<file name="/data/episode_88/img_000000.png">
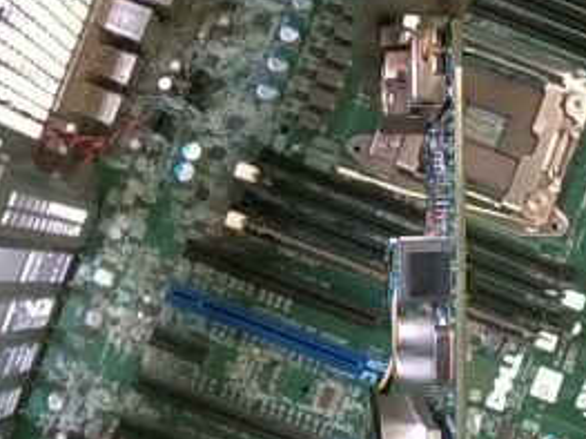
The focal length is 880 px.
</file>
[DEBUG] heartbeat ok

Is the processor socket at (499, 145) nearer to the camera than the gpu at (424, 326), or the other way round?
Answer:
The gpu.
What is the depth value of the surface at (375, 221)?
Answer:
It's about 37.9 centimeters away.
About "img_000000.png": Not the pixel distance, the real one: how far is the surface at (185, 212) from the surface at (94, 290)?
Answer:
The distance is about 5.2 centimeters.
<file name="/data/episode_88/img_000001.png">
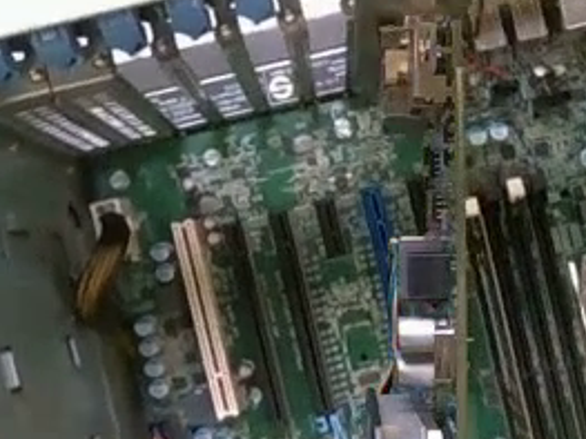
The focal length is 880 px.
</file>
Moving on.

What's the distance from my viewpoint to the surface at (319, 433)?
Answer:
Looks like 37.9 centimeters.
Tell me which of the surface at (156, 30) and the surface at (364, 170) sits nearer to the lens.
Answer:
The surface at (156, 30).
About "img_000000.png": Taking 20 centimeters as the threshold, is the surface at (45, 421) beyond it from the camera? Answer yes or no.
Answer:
yes
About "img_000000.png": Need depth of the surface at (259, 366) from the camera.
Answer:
I'd say 38.2 centimeters.
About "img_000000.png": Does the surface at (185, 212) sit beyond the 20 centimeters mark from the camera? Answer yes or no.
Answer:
yes
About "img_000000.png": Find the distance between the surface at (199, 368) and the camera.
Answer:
Somewhere near 38.3 centimeters.
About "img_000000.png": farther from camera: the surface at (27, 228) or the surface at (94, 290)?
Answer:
Looks like the surface at (94, 290).
